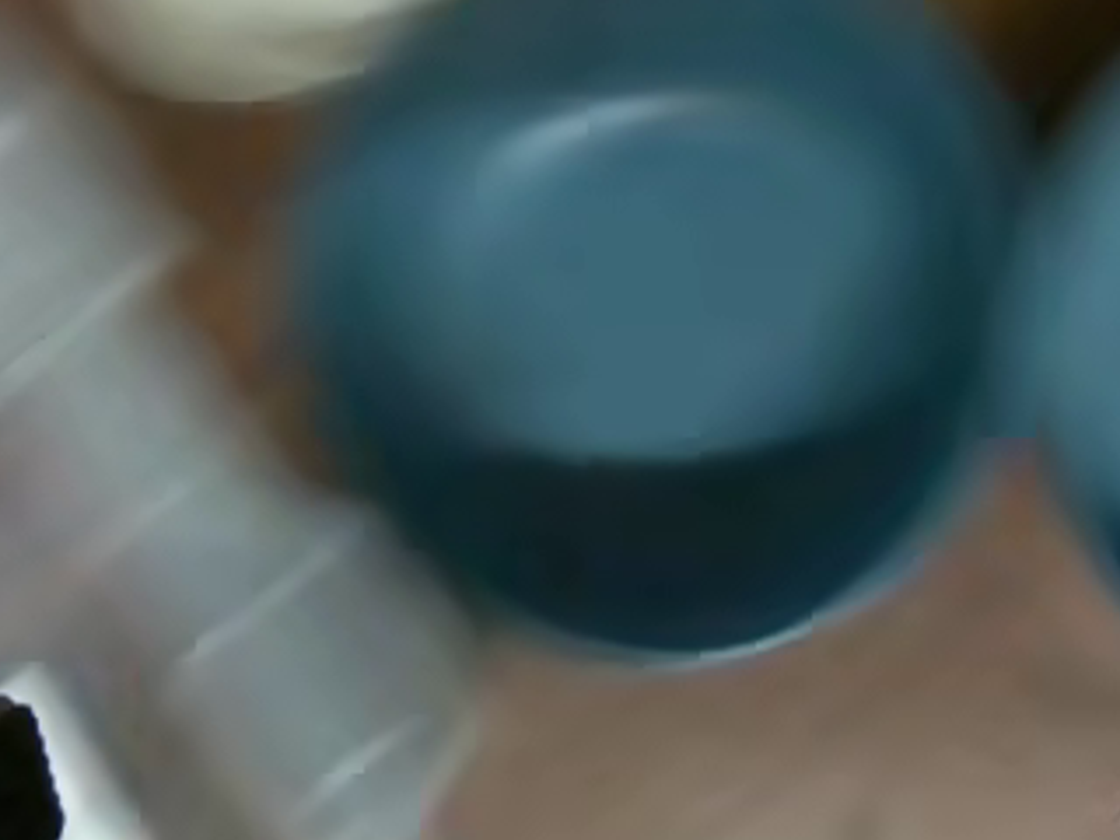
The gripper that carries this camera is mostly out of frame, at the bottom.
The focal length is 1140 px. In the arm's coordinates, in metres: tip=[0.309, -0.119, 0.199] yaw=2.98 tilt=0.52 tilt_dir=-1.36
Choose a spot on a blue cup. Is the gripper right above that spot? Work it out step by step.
Blue cup: pixel (670, 169)
Spot straight below the gripper: (735, 575)
Offset right in the picture ≈ -0.018 m
Offset up in the picture ≈ 0.105 m
Picture right, in the arm's axes = (cos(yaw), sin(yaw)) = (cos(2.98), sin(2.98)) = (-0.987, 0.161)
Picture up, in the arm's axes = (-sin(yaw), cos(yaw)) = (-0.161, -0.987)
Move = offset right × picture right + offset up × picture up = -0.018 × (-0.987, 0.161) + 0.105 × (-0.161, -0.987) = (0.001, -0.107) m
Goal = tip + move = (0.309, -0.119) + (0.001, -0.107) = (0.310, -0.226) m
Length of the move = √(0.001² + (-0.107)²) = 0.107 m
Lined up (within 0.02 m)? 0.107 ≥ 0.02, so no
